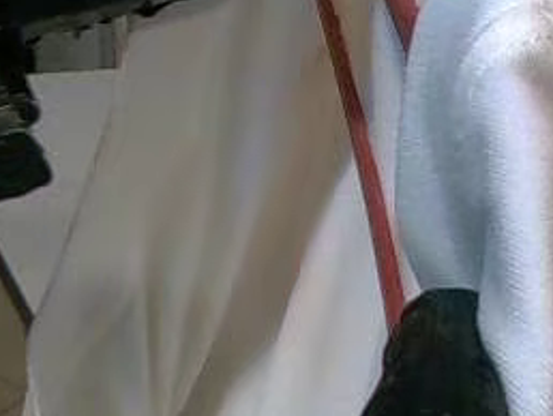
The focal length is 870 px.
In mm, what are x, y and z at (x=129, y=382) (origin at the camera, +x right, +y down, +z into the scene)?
(-39, 47, 245)

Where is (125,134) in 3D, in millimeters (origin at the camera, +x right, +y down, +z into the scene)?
(-37, -19, 230)

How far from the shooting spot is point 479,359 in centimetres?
7.1

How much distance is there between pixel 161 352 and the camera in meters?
0.241

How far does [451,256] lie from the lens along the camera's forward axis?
9.1 cm

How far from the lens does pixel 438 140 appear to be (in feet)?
0.303

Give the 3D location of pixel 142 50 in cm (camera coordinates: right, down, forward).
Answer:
(-3.3, -4.0, 23.3)

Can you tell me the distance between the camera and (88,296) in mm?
243

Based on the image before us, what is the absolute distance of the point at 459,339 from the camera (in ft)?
0.238

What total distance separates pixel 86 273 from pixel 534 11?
0.179 meters

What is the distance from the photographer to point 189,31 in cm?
23.1

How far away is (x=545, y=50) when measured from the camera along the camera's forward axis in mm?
81

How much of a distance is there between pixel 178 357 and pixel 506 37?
174 millimetres

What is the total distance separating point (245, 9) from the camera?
227 mm

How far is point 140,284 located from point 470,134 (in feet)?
0.540
